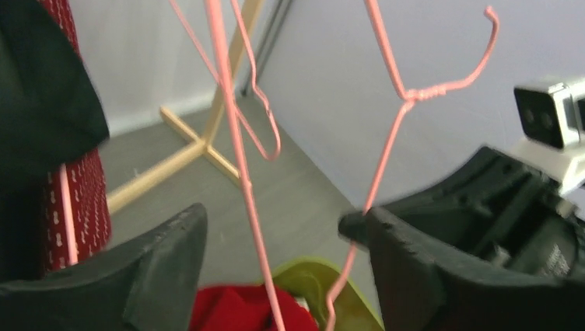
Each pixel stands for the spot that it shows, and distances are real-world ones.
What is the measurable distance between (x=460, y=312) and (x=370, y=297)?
0.688 metres

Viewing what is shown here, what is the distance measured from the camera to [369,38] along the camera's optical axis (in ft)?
2.271

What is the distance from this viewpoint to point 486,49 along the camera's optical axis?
1.830ft

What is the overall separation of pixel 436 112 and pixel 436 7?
193mm

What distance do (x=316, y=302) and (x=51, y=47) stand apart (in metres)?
0.496

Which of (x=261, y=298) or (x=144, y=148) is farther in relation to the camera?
(x=144, y=148)

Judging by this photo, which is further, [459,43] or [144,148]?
[144,148]

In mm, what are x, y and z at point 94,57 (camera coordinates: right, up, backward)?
(-335, 182, -558)

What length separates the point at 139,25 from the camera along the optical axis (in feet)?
1.880

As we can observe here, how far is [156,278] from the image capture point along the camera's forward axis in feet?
0.297

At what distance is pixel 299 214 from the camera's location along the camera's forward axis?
75.7 centimetres

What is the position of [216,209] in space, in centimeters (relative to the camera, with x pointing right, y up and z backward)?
(-15.3, -8.8, -67.9)

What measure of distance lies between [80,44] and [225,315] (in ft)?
1.556

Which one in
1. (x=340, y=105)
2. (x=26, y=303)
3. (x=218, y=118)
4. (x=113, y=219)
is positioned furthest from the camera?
(x=340, y=105)

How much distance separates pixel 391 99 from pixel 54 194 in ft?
2.091

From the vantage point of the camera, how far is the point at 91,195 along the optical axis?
0.990 ft

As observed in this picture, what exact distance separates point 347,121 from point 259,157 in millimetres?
227

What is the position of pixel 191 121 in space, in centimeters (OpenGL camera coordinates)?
(-24.1, 10.5, -80.0)

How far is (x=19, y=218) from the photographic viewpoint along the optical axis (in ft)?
0.668

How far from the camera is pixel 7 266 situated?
0.649 feet

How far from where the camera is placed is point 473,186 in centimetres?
21.8

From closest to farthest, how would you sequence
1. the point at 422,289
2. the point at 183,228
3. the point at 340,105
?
the point at 422,289 < the point at 183,228 < the point at 340,105

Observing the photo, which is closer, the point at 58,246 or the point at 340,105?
the point at 58,246
